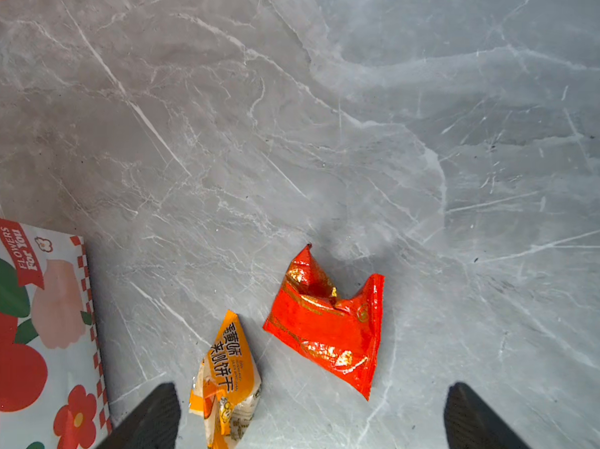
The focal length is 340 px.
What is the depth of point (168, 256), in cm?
32.7
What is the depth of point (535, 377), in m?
0.219
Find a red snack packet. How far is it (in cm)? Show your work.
Position in the image: (326, 326)
Edges: (277, 295), (380, 340)
Span in pixels = √((380 − 277)² + (340 − 295)²) = 112 px
Physical span ≈ 7.7 cm
Depth = focal length × physical span ÷ span in pixels = 340 × 7.7 ÷ 112 = 23.4 cm
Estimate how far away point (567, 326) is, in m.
0.220
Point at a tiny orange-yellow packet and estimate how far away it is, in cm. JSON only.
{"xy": [226, 391], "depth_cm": 22.7}
